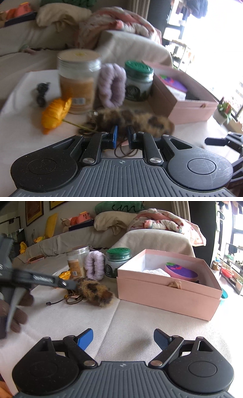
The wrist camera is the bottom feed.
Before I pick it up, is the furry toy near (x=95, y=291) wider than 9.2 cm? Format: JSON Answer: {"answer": false}
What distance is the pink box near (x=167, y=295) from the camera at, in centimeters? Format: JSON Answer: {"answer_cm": 18.4}
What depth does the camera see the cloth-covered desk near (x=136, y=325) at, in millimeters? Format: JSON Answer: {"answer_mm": 183}
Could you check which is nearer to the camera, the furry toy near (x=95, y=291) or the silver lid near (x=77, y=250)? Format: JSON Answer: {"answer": "furry toy"}
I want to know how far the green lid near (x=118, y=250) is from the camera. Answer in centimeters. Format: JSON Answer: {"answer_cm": 26.8}
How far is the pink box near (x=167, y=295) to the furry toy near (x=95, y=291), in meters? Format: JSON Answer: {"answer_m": 0.132}
